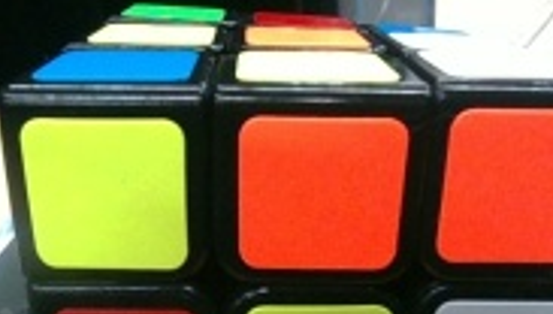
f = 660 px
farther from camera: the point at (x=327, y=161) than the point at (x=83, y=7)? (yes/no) no
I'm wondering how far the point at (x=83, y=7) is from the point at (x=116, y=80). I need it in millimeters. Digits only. 1437
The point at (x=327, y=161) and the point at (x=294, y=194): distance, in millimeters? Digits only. 5
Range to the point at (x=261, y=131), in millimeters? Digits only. 65
